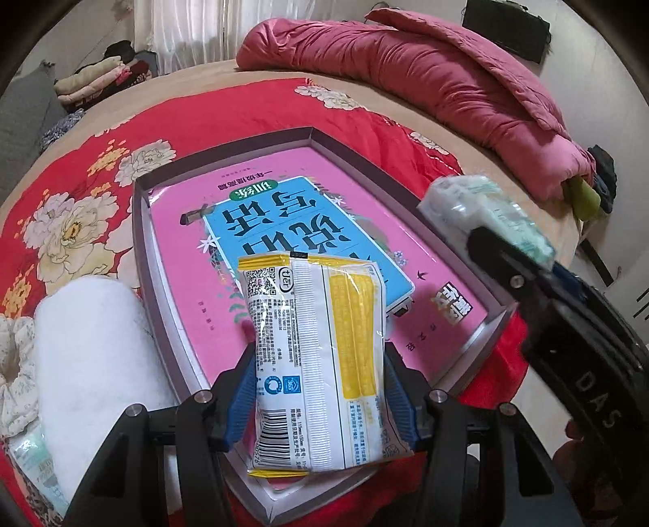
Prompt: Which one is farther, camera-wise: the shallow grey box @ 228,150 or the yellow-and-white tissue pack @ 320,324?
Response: It's the shallow grey box.

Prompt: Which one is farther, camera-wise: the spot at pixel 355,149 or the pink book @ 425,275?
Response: It's the spot at pixel 355,149.

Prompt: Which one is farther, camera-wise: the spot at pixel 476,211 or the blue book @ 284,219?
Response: It's the blue book @ 284,219.

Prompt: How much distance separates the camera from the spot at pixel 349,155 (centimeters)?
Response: That's 25.1 cm.

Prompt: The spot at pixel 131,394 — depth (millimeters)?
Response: 73 mm from the camera.

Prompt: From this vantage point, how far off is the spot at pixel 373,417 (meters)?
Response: About 0.095 m from the camera.

